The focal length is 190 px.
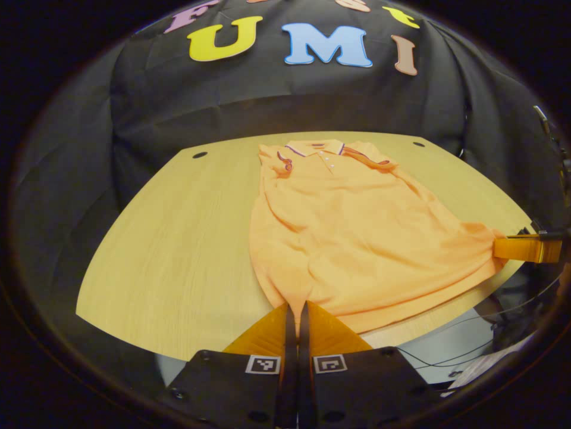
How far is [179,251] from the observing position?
0.267 metres

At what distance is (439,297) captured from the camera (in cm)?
15.7

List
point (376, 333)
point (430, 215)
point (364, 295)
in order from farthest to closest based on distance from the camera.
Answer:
1. point (430, 215)
2. point (364, 295)
3. point (376, 333)

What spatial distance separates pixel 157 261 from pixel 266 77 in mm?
785

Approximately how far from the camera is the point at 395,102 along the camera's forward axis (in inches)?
24.15

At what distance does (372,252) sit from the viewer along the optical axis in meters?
0.231

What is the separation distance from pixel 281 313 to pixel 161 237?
0.286 metres

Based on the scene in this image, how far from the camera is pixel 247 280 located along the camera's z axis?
0.724 feet

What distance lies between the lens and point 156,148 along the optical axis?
29.14 inches

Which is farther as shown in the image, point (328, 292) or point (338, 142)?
point (338, 142)

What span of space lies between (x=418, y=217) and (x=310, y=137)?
0.533m

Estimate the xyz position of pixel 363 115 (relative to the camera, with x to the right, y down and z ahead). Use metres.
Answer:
(0.330, -0.492, 0.670)

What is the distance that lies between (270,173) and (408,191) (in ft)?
1.000

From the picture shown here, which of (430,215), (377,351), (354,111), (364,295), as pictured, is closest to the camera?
(377,351)

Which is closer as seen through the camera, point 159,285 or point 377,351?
point 377,351

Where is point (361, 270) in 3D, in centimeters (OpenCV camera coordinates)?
(9.3, 7.8, 21.0)

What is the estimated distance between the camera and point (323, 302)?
7.08 inches

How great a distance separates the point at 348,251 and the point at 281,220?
0.118m

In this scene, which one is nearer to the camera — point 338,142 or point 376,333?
point 376,333

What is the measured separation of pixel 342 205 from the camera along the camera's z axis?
0.315 meters

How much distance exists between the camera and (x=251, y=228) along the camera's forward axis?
29.2 centimetres

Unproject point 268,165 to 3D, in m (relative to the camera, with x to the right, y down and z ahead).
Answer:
(-0.042, -0.134, 0.448)

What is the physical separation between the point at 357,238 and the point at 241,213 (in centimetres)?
20.0
